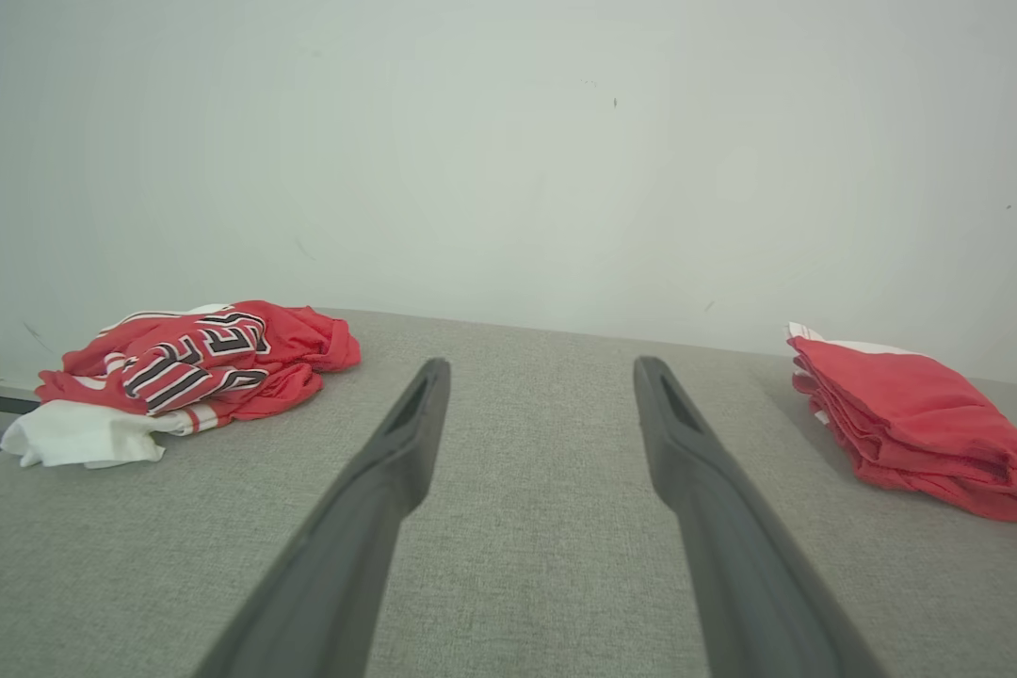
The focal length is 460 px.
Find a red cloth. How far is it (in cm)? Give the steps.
Location: (240, 356)
Endpoints: (43, 384), (359, 349)
Size in pixels = sqrt((359 - 43)^2 + (384 - 349)^2) = 318 px
Real size ≈ 22.6 cm
Depth = focal length * real size / size in pixels = 460 * 22.6 / 318 = 32.7 cm
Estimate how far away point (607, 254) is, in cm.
64.2
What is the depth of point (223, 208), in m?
0.62
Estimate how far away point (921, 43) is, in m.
0.53
